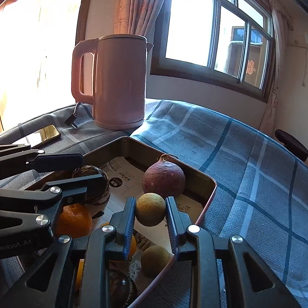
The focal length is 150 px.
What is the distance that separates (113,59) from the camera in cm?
25.8

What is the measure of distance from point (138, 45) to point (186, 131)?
23.1cm

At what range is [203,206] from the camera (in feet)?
0.56

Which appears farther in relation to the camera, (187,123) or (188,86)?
(188,86)

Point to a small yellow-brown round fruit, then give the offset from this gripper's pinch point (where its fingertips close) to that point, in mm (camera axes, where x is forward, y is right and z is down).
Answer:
(151, 209), offset (-26, 1, -4)

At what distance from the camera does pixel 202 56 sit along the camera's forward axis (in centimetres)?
110.2

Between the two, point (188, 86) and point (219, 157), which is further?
point (188, 86)

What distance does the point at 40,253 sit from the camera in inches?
3.05

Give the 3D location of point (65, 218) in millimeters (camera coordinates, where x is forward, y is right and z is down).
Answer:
(99, -76, 55)

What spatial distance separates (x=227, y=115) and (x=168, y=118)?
55.66 inches

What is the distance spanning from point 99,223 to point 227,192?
0.19 metres

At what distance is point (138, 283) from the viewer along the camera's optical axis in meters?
0.09

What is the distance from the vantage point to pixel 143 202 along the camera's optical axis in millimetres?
105

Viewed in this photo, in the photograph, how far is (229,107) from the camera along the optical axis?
143.3 centimetres

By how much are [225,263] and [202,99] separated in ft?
4.61

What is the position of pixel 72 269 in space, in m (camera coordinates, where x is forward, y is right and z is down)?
(0.047, -0.041, 0.058)

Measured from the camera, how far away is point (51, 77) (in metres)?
0.76

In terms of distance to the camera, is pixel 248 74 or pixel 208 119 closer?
pixel 208 119
